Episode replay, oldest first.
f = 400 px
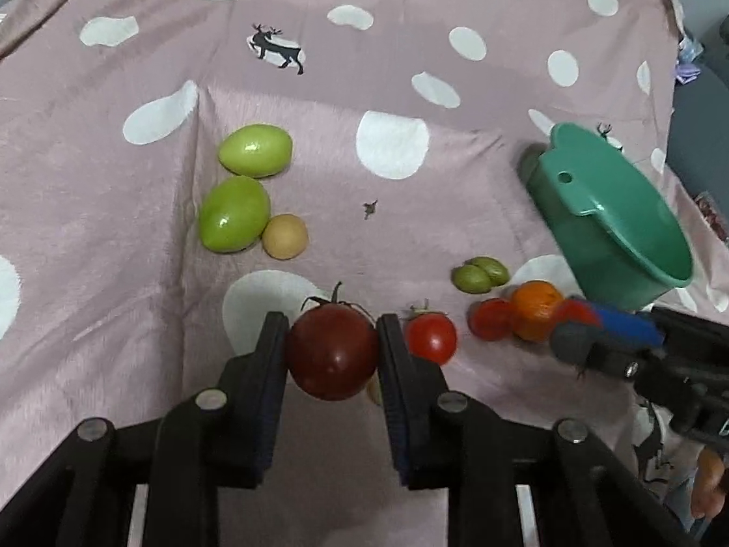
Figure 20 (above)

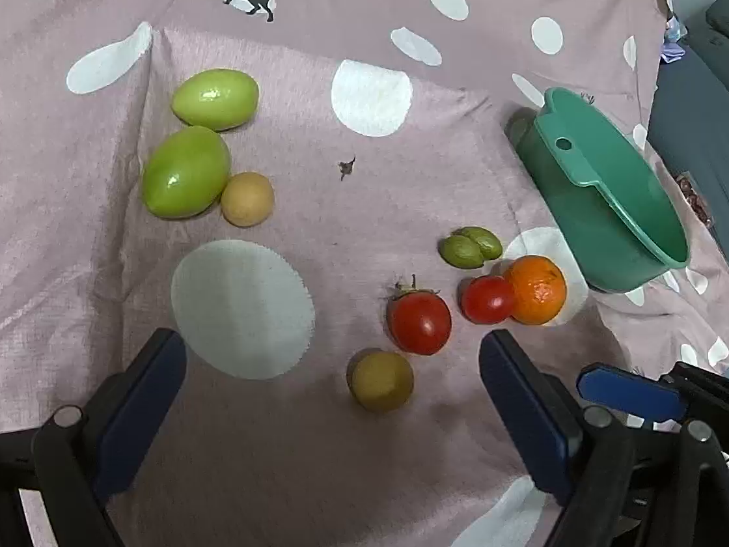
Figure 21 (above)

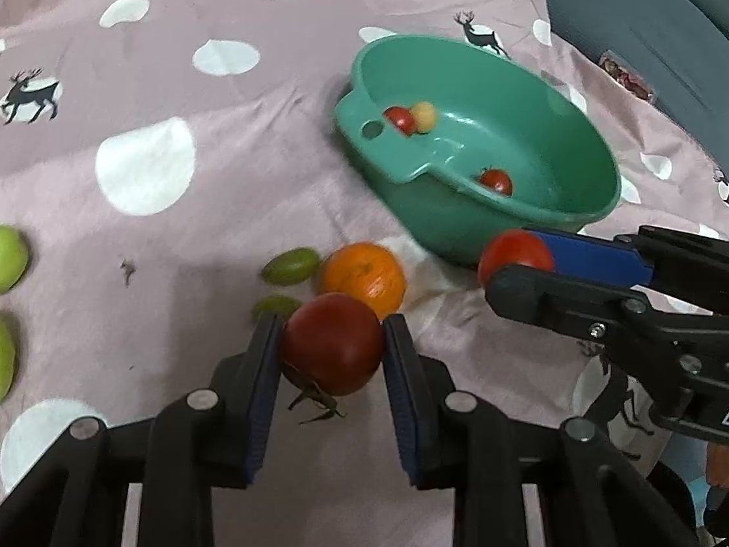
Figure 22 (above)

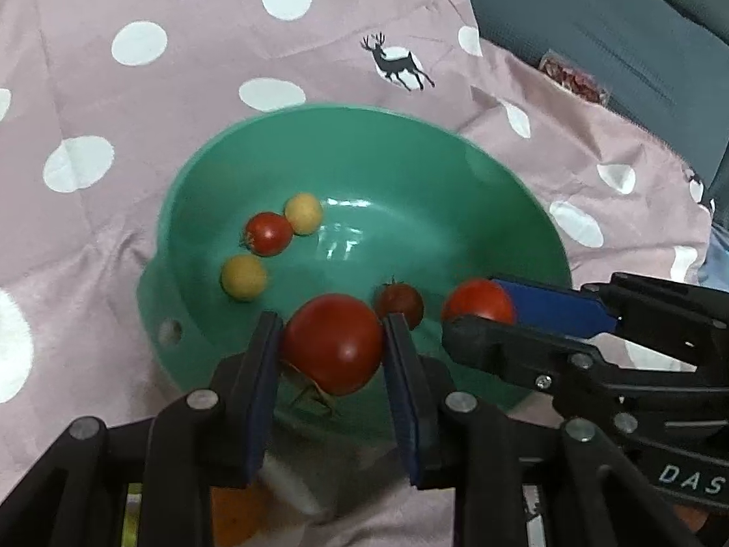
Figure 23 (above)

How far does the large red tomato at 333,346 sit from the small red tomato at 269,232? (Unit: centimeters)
14.9

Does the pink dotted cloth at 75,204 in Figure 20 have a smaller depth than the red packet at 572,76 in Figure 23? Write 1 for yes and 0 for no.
1

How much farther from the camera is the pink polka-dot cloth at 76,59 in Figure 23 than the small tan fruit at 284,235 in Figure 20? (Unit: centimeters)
13.0

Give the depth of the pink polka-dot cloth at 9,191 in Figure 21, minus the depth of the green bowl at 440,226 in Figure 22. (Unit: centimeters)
-7.5

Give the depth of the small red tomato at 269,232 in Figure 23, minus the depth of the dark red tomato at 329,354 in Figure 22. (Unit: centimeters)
14.1

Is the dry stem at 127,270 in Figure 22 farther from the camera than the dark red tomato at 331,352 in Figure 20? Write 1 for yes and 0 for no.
1

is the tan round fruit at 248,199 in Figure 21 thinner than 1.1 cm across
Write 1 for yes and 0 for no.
0

